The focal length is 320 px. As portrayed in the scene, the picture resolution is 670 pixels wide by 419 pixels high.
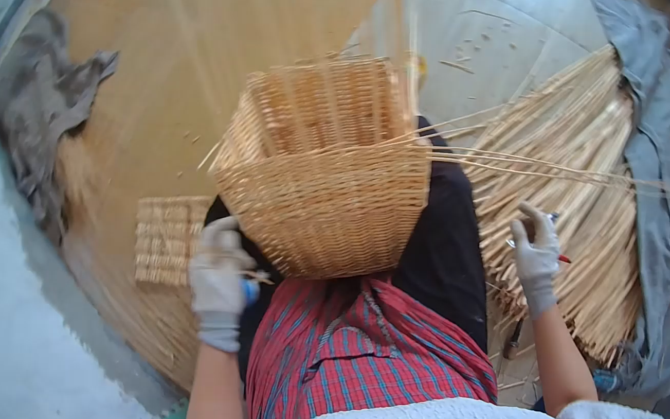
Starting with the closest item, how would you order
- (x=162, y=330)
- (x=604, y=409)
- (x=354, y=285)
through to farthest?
(x=604, y=409), (x=354, y=285), (x=162, y=330)

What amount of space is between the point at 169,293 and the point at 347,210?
71.3 cm

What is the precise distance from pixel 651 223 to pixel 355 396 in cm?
102.4

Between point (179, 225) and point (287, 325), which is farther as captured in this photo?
point (179, 225)

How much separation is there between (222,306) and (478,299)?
39.1 centimetres

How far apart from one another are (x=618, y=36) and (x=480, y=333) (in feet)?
4.175

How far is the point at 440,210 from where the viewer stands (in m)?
0.492

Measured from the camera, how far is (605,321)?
0.651 m

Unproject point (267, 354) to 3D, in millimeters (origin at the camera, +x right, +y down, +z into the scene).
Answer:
(-117, 239, 480)

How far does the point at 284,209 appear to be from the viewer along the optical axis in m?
0.520

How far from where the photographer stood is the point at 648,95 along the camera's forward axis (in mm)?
655

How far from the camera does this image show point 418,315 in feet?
1.529

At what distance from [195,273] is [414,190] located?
1.133 ft

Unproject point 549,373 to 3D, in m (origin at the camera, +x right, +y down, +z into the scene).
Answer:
(0.318, 0.267, 0.361)

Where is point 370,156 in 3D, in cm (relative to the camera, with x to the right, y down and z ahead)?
(4.9, -7.3, 43.3)

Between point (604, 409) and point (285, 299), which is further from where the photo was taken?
point (285, 299)

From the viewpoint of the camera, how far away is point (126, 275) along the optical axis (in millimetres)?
903

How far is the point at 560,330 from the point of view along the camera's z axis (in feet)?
1.227

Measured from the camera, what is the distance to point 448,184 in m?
0.494

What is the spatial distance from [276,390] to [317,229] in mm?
288

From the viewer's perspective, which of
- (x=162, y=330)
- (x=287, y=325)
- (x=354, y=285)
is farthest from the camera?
(x=162, y=330)

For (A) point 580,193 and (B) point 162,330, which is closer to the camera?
(A) point 580,193

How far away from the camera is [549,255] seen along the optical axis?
16.36 inches
